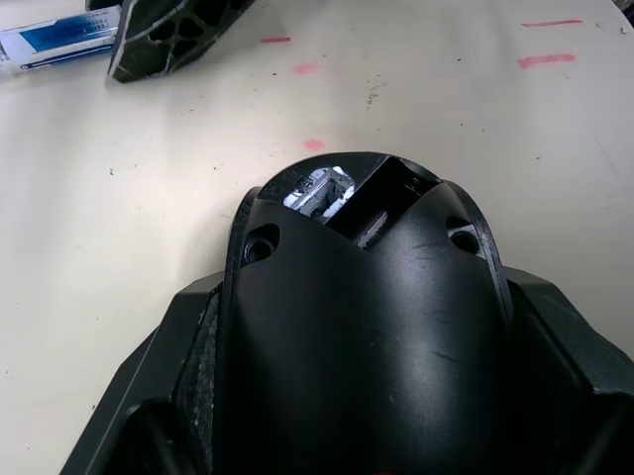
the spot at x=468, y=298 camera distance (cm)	7.6
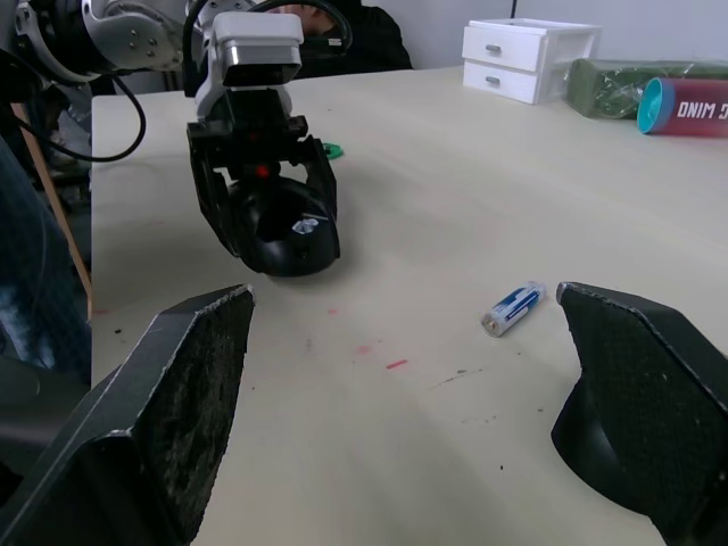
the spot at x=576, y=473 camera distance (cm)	17.2
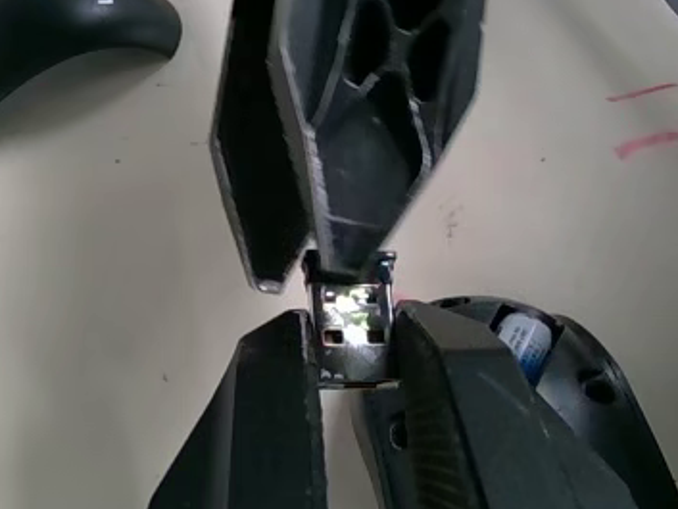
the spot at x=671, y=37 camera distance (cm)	25.7
